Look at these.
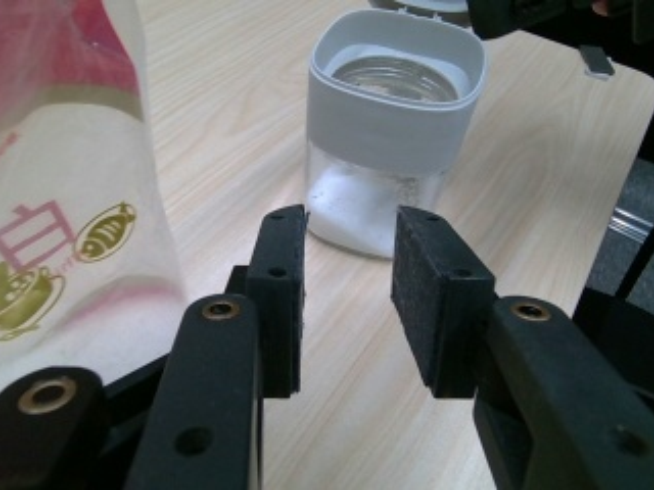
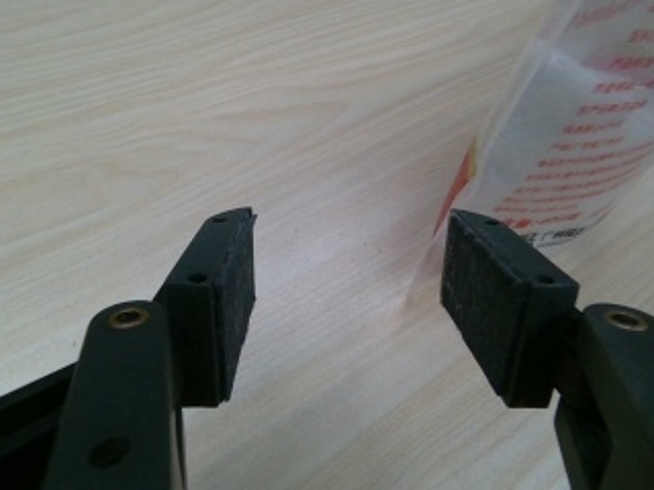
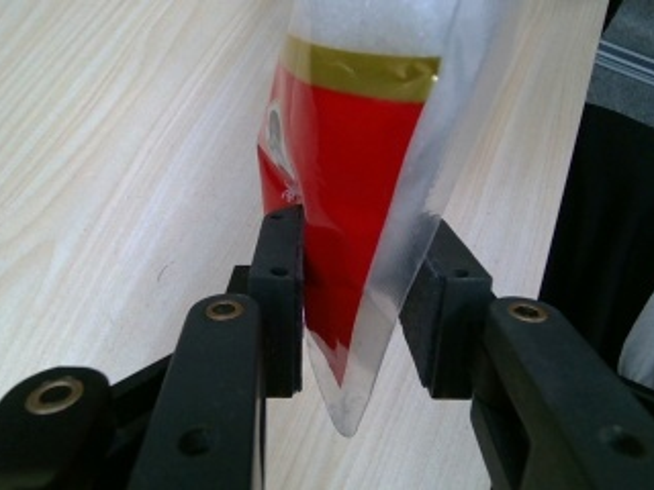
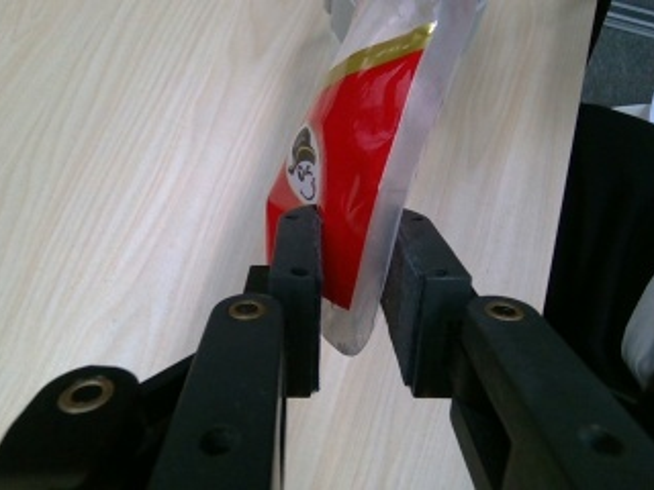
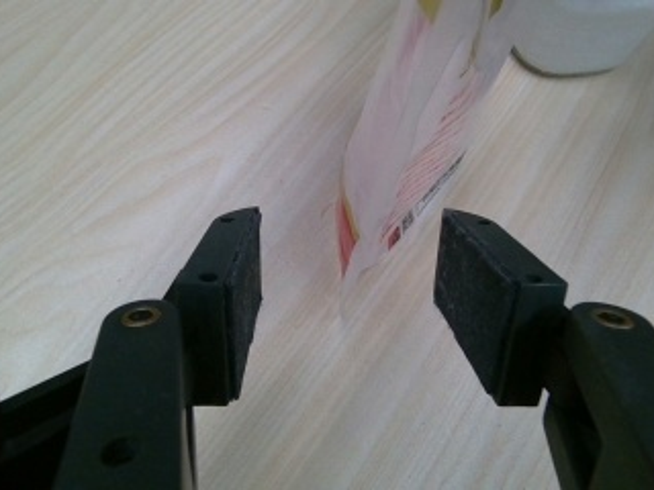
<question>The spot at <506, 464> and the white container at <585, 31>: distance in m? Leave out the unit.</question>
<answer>0.217</answer>
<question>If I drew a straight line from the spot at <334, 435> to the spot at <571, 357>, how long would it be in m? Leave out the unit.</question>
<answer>0.111</answer>
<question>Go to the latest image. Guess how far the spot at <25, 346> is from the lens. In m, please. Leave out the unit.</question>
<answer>0.170</answer>
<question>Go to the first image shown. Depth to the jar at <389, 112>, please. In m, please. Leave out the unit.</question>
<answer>0.179</answer>
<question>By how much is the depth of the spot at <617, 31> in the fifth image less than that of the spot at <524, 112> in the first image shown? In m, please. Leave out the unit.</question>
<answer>0.119</answer>
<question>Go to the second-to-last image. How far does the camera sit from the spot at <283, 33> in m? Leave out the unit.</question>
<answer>0.348</answer>
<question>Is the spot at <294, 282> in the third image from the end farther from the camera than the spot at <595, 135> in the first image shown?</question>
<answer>nope</answer>
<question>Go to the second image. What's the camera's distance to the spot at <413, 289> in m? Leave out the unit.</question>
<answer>0.172</answer>
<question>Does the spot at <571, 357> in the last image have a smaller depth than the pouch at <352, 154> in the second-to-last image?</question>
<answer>yep</answer>
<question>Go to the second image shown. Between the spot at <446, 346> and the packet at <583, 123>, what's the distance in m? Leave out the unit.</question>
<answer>0.087</answer>
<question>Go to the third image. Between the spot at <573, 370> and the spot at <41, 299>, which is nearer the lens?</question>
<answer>spot at <573, 370></answer>
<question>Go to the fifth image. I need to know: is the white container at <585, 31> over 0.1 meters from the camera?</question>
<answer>yep</answer>
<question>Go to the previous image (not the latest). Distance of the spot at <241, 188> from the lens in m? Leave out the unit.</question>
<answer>0.304</answer>
